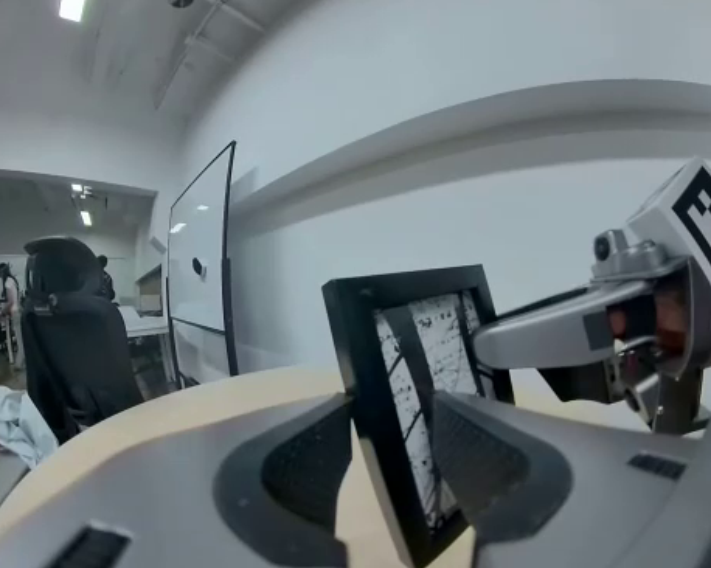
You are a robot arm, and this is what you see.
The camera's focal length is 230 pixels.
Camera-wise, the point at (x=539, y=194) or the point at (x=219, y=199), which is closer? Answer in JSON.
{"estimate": "point at (x=539, y=194)"}
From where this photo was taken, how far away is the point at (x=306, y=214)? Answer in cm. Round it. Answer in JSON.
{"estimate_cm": 112}
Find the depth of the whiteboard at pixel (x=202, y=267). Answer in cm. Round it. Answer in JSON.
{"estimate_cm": 118}
